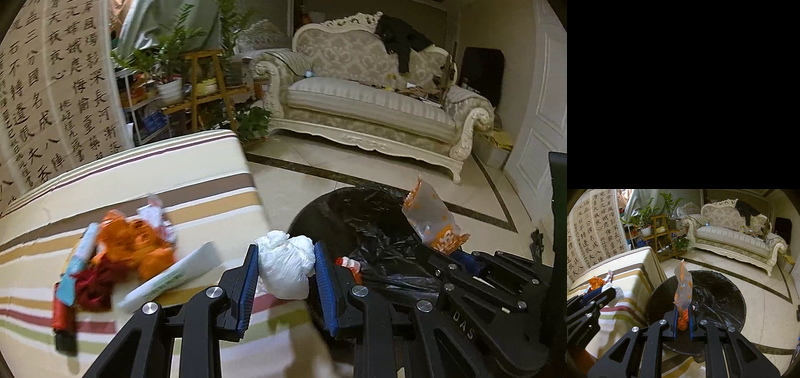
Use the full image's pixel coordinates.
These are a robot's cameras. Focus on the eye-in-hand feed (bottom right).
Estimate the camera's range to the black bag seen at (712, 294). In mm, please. about 332 millimeters
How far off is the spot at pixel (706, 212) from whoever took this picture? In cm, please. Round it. about 151 centimeters
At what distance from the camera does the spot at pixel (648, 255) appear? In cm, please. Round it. about 32 centimeters
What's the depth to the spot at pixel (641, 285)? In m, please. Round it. about 0.23 meters
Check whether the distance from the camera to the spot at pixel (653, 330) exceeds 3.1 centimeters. yep
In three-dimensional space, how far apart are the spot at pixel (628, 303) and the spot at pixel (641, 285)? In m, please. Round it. about 0.08 meters
